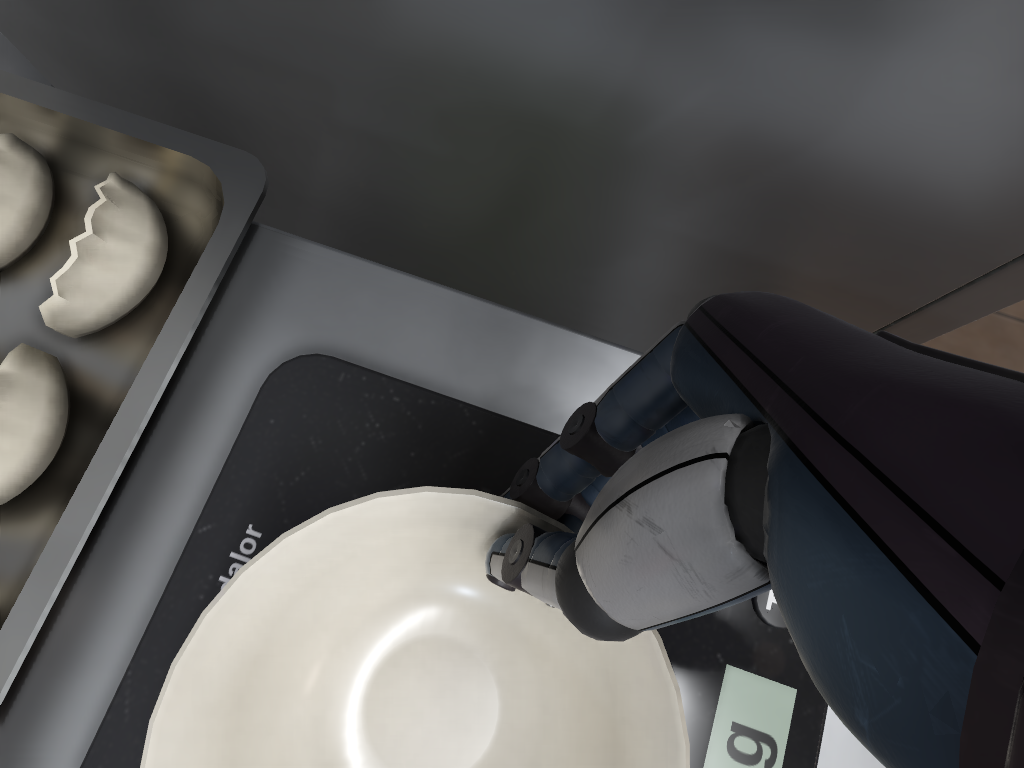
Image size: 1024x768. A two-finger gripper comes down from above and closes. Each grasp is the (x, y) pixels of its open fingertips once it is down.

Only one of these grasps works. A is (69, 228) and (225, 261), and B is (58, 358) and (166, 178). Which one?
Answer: A

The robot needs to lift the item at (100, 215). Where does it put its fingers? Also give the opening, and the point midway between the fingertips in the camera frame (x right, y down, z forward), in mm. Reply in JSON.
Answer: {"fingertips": [[58, 259], [217, 278]], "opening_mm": 62, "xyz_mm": [-147, -45, 226]}

